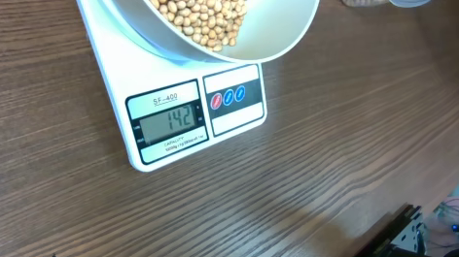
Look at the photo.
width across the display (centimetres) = 2.0
